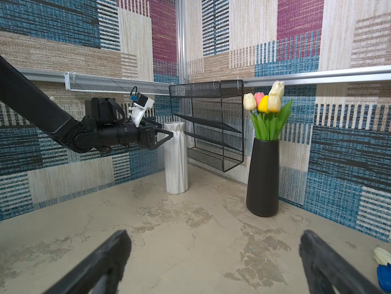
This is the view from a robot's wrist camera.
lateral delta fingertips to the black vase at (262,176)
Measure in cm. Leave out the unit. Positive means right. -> +14.2
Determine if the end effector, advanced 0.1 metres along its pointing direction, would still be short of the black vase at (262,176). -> yes
